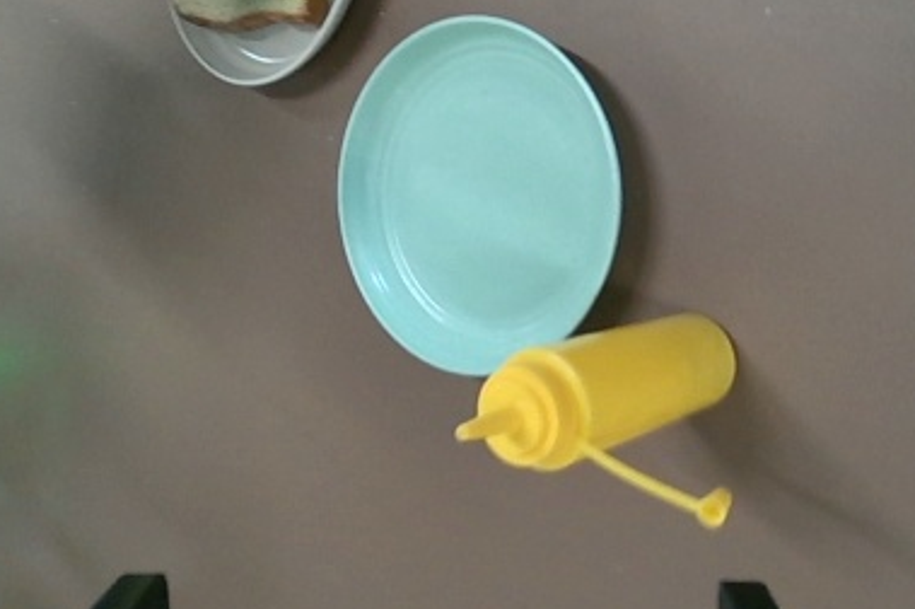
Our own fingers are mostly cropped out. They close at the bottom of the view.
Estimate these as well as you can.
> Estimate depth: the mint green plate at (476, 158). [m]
0.536
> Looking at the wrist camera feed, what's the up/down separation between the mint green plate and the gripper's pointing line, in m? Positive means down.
-0.074
